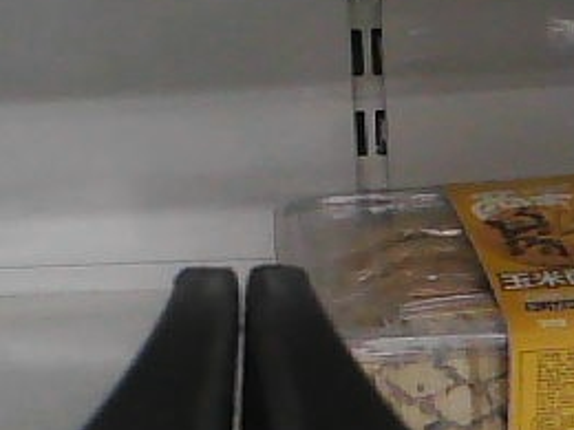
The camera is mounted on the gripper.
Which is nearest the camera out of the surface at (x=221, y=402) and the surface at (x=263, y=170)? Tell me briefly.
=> It's the surface at (x=221, y=402).
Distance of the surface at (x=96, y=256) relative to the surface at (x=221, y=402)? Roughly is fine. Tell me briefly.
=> 588 millimetres or so.
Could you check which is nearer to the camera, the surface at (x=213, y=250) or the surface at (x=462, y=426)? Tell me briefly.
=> The surface at (x=462, y=426), by the look of it.
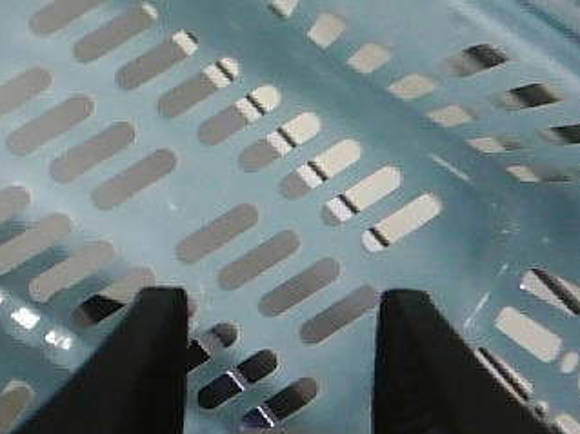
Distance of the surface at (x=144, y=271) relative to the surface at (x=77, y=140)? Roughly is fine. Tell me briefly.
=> 58 millimetres or so.
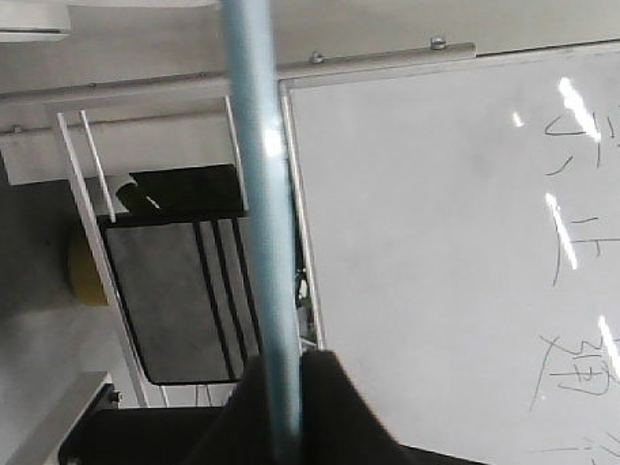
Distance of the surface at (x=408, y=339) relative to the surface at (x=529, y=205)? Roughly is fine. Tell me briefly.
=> 314 millimetres or so.
